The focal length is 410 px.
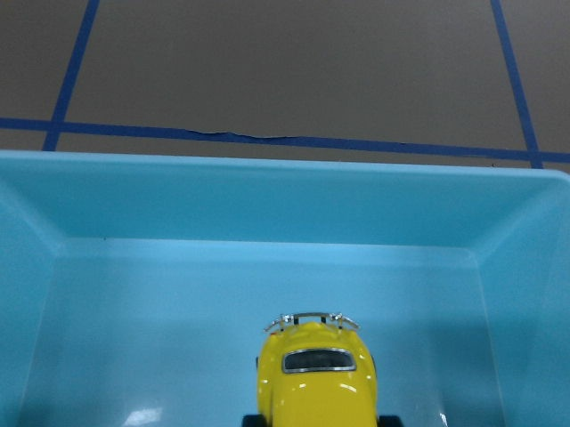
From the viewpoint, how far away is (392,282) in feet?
0.968

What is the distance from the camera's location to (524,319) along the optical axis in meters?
0.248

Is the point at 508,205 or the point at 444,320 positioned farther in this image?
the point at 444,320

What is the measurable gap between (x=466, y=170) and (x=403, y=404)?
0.507 ft

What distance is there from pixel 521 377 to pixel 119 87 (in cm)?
36.3

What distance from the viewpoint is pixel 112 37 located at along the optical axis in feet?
1.202

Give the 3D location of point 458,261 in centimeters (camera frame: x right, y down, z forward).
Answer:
(12.8, 3.7, 30.3)

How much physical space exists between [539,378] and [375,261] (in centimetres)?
11.9

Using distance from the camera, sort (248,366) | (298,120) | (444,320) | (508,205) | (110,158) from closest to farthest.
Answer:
(110,158)
(508,205)
(248,366)
(444,320)
(298,120)

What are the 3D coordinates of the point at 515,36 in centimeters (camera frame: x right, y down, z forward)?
(22.8, -17.5, 40.5)

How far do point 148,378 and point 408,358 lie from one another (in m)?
0.170

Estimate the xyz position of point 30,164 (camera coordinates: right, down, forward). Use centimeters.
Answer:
(-12.8, -2.4, 20.6)

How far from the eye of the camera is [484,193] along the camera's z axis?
0.233 m

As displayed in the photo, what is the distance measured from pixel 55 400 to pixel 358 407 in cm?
20.9

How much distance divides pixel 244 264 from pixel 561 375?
0.648ft

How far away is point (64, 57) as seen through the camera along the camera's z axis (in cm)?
35.4

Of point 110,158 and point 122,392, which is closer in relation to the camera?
point 110,158

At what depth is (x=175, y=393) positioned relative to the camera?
257mm

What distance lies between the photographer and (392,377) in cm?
27.0

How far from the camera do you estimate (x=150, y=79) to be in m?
0.351

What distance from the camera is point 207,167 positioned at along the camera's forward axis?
8.26 inches

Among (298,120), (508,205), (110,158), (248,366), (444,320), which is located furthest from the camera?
(298,120)

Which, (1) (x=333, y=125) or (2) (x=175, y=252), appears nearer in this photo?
(2) (x=175, y=252)
